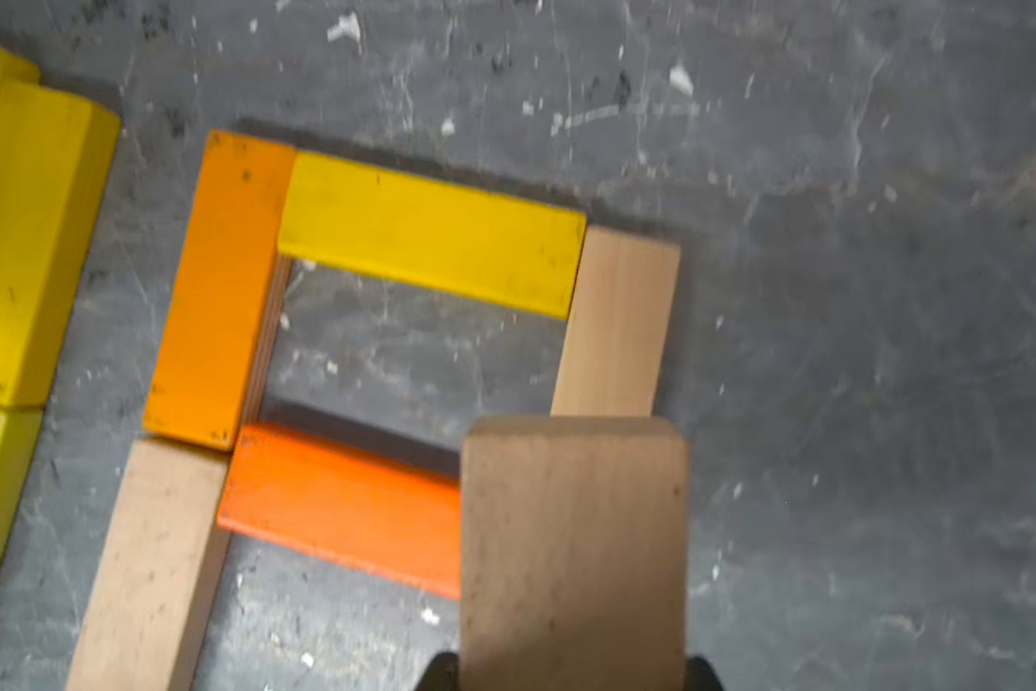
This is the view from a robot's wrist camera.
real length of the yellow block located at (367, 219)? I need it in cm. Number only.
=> 8.9
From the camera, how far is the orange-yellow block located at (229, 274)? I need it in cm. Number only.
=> 19.0
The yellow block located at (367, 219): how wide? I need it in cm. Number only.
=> 3.0
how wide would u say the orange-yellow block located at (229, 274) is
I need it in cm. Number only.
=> 3.1
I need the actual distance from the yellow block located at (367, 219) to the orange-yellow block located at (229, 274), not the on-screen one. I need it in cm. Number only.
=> 4.4
